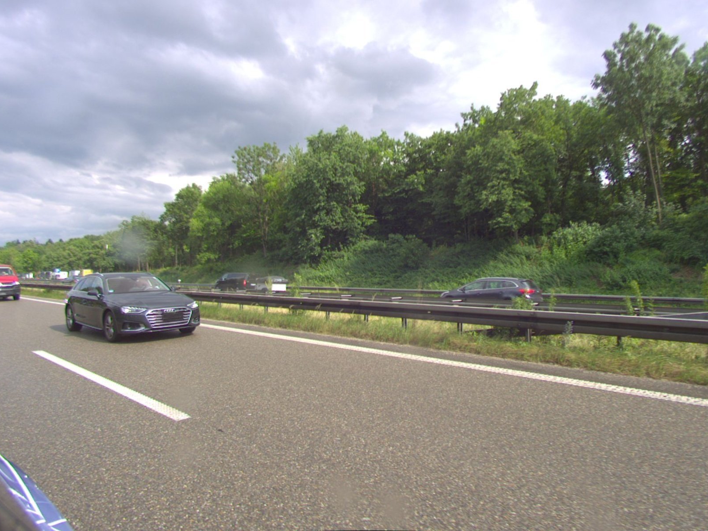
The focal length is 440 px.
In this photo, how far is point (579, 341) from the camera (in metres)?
7.64

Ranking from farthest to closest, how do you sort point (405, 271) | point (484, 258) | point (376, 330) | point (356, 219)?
point (356, 219) > point (405, 271) > point (484, 258) > point (376, 330)

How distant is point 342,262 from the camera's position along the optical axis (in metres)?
48.5

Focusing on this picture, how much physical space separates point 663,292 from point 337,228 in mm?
34213

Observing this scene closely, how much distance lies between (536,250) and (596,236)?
482 cm

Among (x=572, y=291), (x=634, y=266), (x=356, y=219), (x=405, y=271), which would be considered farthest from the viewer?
(x=356, y=219)

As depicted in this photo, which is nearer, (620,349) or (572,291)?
(620,349)

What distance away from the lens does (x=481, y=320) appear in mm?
7852

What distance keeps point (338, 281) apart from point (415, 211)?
1422cm

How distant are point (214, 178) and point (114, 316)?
67069 mm

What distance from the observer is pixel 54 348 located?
895cm

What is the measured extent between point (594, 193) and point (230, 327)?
43187 mm

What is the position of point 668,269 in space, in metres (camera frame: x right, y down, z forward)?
(19.60, 0.24, 26.73)

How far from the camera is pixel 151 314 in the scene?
10.7 m

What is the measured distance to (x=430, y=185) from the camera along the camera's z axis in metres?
49.1

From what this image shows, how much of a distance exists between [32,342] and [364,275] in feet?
115

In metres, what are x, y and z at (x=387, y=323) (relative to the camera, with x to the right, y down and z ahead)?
(0.83, 1.38, 10.89)

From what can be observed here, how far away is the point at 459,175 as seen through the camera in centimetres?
4107

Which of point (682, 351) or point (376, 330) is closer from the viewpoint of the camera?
point (682, 351)

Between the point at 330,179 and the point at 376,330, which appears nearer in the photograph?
the point at 376,330

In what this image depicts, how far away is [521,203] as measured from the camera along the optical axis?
1333 inches

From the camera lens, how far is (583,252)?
3143 cm

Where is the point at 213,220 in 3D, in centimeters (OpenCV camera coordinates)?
(-1956, -615, 6269)
